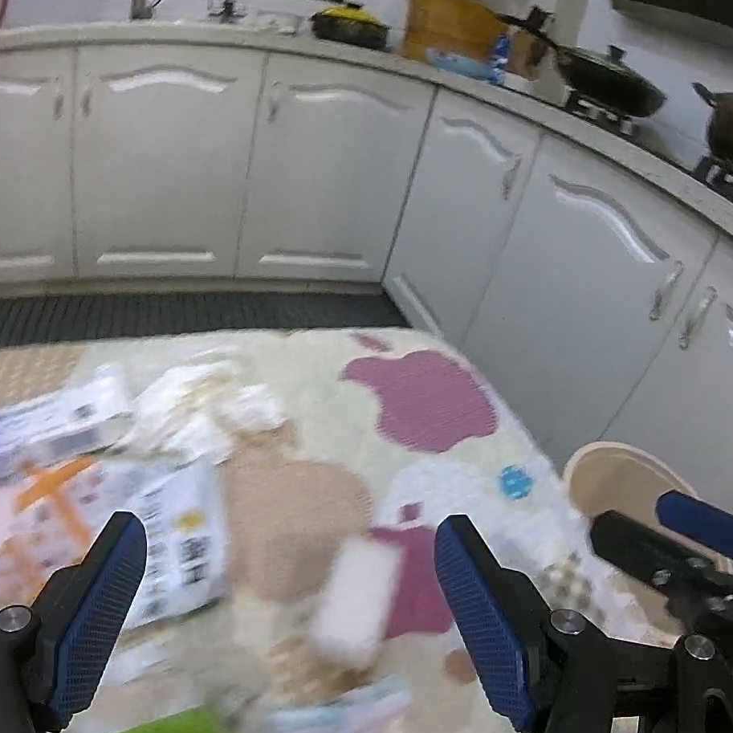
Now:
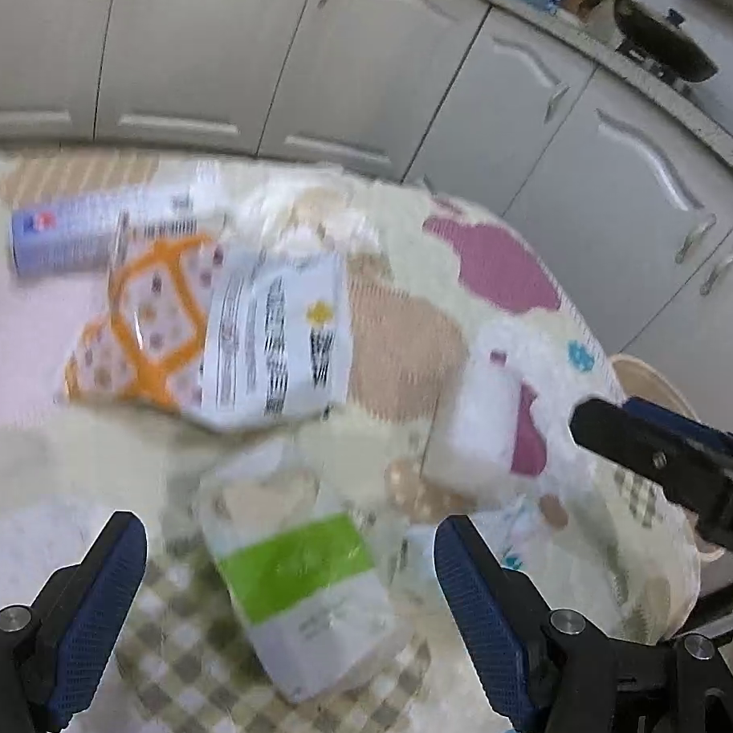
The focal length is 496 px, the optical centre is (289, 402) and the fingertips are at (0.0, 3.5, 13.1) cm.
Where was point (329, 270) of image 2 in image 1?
[194, 480]
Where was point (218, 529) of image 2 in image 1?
[86, 723]
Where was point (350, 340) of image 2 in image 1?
[226, 536]
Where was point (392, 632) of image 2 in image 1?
out of view
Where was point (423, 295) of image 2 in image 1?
[332, 457]
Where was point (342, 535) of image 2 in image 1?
[199, 726]
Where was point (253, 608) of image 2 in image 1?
out of view
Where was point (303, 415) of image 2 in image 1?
[185, 611]
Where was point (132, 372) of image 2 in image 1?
[32, 588]
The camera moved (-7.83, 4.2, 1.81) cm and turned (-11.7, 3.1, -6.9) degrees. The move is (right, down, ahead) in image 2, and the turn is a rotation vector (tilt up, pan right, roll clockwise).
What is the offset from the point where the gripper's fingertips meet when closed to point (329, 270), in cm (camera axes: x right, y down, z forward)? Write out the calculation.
In image 1: (194, 480)
Lens distortion: small
With the camera's turn undone = (194, 480) rotated by (11.7, -3.1, 6.9) degrees = (164, 365)
Shift in x = 164 - 329 = -165 px
Pixels from centre = 164 - 289 = -125 px
Depth = (focal length × move right - pixels from centre × move ahead) / shift = (496 × (-7.83) - (-125) × 1.81) / (-165) = (-3883.68 - (-226.25)) / (-165) = -3657.43 / (-165) = 22.2 cm
Right of the camera = (x - centre x) × depth / focal length = (329 - 289) × 22.2 / 496 = 1.8 cm
Down from the camera = (y - centre y) × depth / focal length = (270 - 402) × 22.2 / 496 = -5.9 cm
Offset = (right, down, depth) - fingertips = (1.8, -5.9, 22.2) - (0.0, 3.5, 13.1) = (1.8, -9.4, 9.1) cm
Between the fingers? no
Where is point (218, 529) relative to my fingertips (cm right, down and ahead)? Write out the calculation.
In image 1: (86, 723)
Lens distortion: too large to triangulate
Estimated depth ≈ 14.9 cm
Right of the camera = (x - centre x) × depth / focal length = (218 - 289) × 14.9 / 496 = -2.1 cm
Down from the camera = (y - centre y) × depth / focal length = (529 - 402) × 14.9 / 496 = 3.8 cm
Offset = (right, down, depth) - fingertips = (-2.1, 3.8, 14.9) - (0.0, 3.5, 13.1) = (-2.1, 0.3, 1.8) cm
Between the fingers? no
